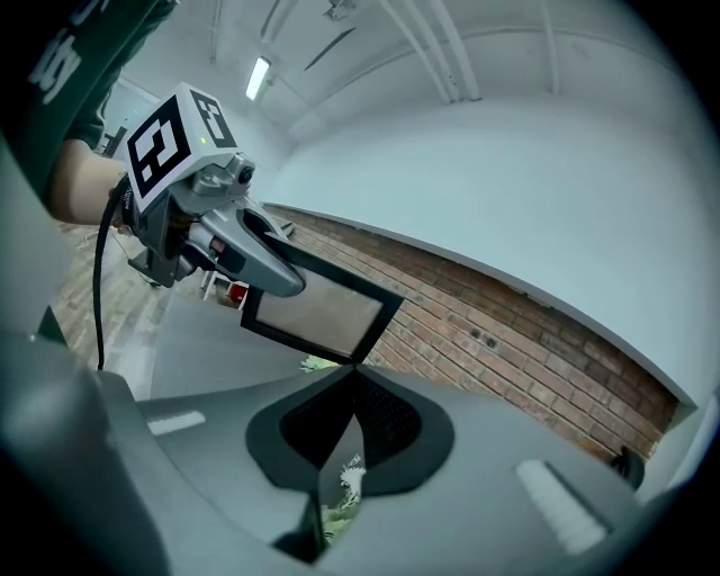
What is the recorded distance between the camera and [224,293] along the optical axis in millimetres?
1941

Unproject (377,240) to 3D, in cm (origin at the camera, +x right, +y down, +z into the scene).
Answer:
(12.3, -26.6, 103.4)

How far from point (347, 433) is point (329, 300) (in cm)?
46.1

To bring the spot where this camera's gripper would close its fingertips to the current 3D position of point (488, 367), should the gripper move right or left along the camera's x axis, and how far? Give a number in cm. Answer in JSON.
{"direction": "right", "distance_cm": 49.8}

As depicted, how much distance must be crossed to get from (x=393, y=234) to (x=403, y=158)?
1.982 feet

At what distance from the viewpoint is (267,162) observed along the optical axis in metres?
3.082

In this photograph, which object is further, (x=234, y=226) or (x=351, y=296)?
(x=351, y=296)

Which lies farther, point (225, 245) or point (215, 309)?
point (215, 309)

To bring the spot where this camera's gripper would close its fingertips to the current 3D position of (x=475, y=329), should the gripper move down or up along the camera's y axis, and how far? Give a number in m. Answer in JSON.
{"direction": "down", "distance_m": 0.129}

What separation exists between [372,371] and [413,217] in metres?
0.813

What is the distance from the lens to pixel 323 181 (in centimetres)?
153.4

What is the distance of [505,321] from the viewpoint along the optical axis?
0.522 metres

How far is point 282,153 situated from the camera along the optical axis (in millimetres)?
3175

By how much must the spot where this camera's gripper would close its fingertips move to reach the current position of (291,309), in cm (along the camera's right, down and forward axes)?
(-6.2, -2.5, 6.5)

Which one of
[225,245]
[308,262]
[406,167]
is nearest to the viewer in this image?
[225,245]

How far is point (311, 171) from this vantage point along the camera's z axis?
1.886 meters

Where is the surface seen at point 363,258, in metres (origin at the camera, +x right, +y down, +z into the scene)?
(0.040, -0.156, 1.057)

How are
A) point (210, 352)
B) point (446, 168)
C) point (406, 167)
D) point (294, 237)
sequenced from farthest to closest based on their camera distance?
point (294, 237)
point (406, 167)
point (446, 168)
point (210, 352)

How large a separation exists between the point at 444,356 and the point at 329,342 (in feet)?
2.041

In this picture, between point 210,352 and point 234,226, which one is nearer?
point 234,226

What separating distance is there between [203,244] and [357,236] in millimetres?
1100

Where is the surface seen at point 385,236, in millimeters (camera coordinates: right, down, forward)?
(169, -281, 1007)

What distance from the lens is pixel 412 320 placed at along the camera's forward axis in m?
0.754

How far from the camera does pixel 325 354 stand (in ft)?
0.646

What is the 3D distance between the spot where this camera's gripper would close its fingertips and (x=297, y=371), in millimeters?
532

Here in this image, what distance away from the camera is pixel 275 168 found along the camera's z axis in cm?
322.1
